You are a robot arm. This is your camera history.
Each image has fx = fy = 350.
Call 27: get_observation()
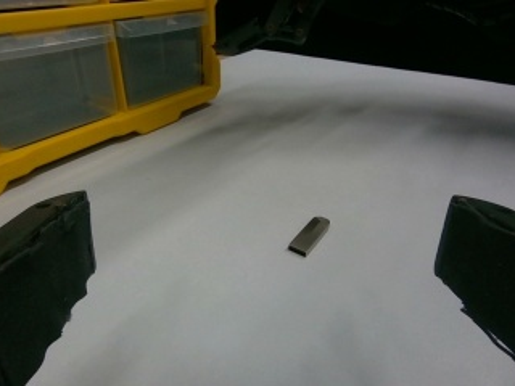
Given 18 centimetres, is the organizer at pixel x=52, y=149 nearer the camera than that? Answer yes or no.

No.

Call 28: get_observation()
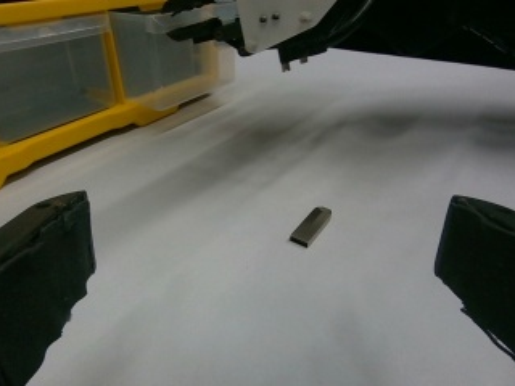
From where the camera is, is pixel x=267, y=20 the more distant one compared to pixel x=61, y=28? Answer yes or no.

No.

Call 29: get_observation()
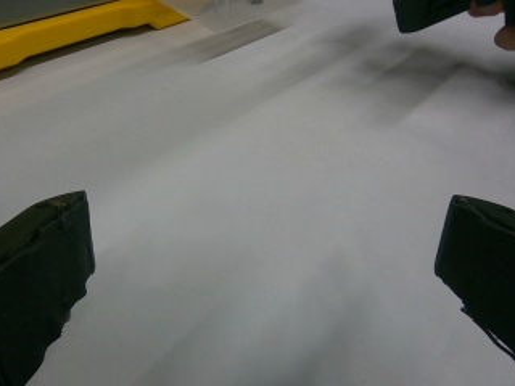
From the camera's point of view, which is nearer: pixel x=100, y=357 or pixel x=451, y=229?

Pixel x=451, y=229.

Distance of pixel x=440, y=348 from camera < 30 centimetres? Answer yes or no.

Yes.

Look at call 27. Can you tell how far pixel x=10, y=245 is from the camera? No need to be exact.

~6 centimetres.

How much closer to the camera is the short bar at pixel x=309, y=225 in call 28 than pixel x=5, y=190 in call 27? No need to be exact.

4 centimetres.

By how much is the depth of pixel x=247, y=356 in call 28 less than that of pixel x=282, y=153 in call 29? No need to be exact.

5 centimetres.

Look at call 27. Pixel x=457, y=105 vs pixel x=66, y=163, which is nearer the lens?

Pixel x=66, y=163.

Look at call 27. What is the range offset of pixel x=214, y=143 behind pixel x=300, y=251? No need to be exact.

~13 centimetres.

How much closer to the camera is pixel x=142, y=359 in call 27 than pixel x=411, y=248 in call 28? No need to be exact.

6 centimetres.

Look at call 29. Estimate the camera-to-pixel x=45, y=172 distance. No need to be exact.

~17 centimetres.

